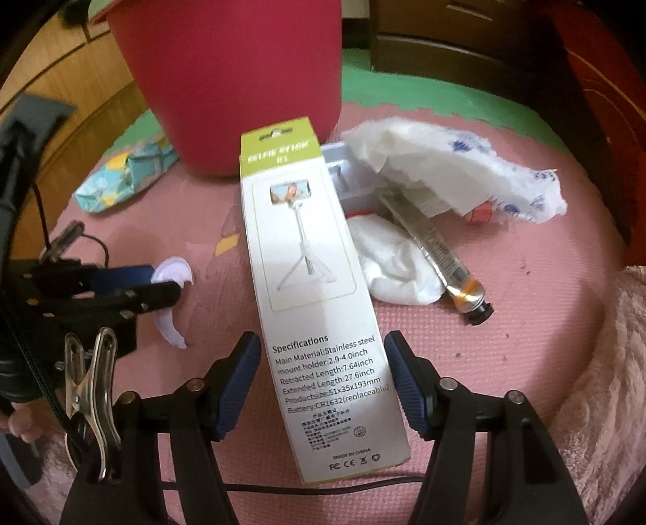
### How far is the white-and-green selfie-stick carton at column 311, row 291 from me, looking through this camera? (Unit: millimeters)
108 mm

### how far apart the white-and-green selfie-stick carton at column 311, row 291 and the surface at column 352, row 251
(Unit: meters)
0.026 m

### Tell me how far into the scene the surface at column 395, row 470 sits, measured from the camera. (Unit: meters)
0.111 m

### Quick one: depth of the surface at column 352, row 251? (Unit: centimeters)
11.3 cm

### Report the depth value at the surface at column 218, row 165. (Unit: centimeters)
20.8 cm

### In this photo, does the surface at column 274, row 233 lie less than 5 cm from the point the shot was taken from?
no

